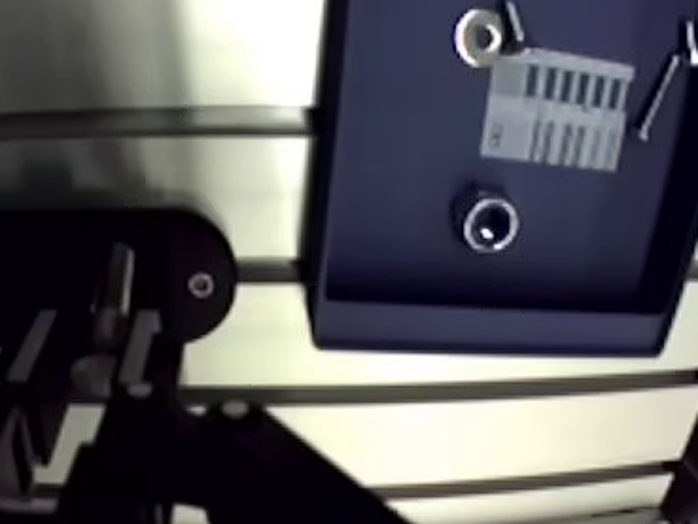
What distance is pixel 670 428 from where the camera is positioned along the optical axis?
0.975ft

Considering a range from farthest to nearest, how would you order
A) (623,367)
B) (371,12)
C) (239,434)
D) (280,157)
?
1. (623,367)
2. (280,157)
3. (371,12)
4. (239,434)

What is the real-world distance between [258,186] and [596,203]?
0.11 meters

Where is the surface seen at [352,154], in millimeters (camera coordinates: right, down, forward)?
(1, -33, 219)

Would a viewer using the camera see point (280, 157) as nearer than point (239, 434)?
No

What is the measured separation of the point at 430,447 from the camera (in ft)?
0.92

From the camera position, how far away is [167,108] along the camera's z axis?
8.50 inches

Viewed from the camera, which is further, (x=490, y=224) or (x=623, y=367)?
(x=623, y=367)

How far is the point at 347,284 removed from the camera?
0.24 metres

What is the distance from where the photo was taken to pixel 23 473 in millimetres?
128

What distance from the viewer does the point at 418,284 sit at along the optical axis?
0.24 metres

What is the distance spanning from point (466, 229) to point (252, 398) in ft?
0.34

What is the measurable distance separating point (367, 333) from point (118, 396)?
103 mm

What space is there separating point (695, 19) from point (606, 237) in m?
0.08

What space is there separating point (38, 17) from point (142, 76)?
1.45 inches

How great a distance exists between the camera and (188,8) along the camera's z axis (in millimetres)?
199

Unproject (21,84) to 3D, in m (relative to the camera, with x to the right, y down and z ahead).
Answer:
(-0.098, -0.055, 0.199)

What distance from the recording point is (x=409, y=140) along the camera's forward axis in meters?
0.22

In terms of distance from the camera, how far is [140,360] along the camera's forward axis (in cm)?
14.7

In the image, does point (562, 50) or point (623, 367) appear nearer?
point (562, 50)

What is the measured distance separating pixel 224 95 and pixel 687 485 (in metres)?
0.28

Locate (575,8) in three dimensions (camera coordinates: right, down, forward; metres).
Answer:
(0.073, -0.078, 0.208)

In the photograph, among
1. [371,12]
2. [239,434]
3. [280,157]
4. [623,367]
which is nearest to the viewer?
[239,434]
